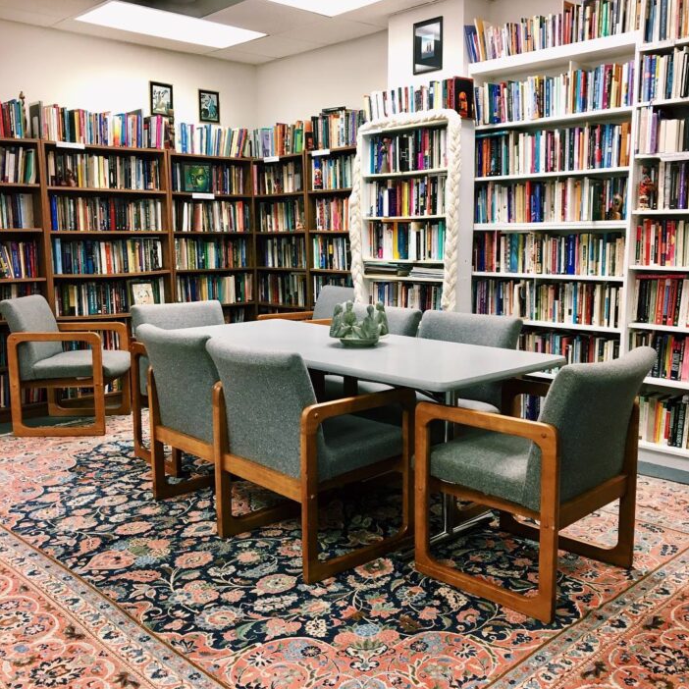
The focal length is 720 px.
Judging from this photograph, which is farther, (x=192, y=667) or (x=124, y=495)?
(x=124, y=495)

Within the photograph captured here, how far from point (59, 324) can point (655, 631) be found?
165 inches

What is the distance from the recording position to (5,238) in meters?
5.07

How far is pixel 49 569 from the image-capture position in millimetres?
2658

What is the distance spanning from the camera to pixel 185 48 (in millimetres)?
6046

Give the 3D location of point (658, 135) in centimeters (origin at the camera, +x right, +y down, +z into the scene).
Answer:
(162, -108, 374)

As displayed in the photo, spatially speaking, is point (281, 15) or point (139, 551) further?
point (281, 15)

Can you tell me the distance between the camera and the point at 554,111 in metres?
4.23

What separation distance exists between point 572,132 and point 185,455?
9.50ft

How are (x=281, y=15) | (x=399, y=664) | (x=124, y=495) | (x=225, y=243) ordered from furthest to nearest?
(x=225, y=243) > (x=281, y=15) > (x=124, y=495) > (x=399, y=664)

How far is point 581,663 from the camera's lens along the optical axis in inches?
80.5

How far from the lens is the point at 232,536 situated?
293 cm

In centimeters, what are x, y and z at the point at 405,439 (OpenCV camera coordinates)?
(23, 36, 275)

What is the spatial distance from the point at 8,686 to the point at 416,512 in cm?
136

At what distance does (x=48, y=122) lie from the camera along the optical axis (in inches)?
199

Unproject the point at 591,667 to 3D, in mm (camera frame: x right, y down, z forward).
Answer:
(692, 907, 2028)

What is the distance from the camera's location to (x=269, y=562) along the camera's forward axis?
2.70 metres

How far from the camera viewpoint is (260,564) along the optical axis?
2.68m

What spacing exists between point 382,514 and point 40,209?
11.2 ft

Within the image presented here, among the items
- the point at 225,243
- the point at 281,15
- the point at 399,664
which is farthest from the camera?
the point at 225,243

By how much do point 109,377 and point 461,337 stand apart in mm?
2331

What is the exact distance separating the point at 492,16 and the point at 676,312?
7.87 feet

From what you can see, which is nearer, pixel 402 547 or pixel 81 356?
pixel 402 547
